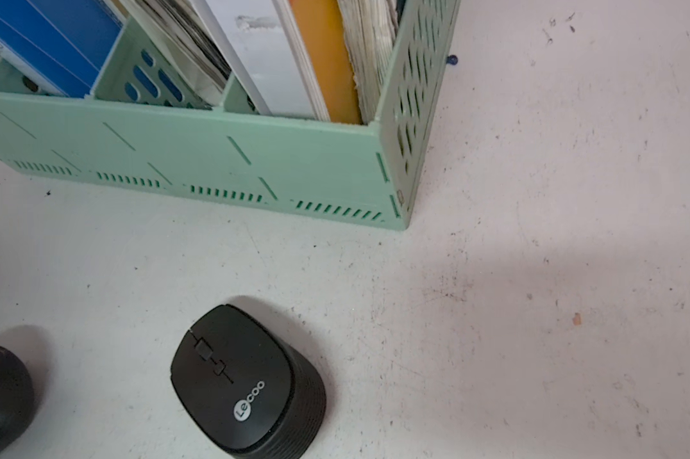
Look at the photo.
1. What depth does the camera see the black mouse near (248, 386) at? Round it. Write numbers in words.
twenty-two centimetres
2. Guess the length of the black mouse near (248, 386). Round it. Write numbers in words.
nine centimetres
